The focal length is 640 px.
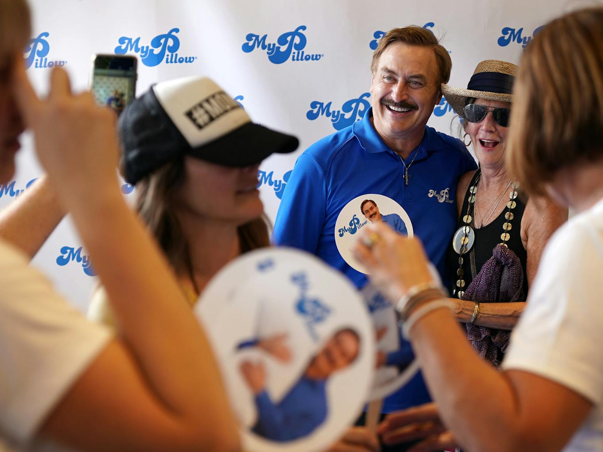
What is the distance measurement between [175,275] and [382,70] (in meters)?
1.42

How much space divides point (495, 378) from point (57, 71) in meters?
0.62

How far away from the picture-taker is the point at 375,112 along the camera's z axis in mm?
2332

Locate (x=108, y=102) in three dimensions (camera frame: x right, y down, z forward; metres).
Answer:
(-0.37, -0.24, 1.22)

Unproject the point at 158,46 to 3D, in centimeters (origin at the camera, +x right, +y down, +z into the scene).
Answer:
(-69, -86, 308)

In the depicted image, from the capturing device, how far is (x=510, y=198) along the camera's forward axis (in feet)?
6.62

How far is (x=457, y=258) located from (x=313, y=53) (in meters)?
1.38

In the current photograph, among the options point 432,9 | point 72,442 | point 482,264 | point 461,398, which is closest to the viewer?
point 72,442

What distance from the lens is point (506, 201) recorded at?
2022 millimetres

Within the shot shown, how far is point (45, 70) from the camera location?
3.19 meters

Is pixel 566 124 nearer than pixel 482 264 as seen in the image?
Yes

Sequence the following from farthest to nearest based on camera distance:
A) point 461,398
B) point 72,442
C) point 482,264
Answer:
point 482,264, point 461,398, point 72,442

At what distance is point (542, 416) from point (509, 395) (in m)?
0.05

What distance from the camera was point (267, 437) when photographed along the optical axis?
79cm

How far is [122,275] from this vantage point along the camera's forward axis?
23.7 inches

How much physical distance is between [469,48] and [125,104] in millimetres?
2013

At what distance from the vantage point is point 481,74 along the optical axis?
2200 mm

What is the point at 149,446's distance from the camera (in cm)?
55

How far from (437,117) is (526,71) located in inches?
82.1

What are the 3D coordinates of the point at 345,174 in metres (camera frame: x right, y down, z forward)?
(0.15, -0.18, 2.17)

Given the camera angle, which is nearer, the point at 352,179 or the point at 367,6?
the point at 352,179

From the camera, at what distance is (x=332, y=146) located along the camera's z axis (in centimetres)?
223

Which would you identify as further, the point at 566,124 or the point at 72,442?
the point at 566,124
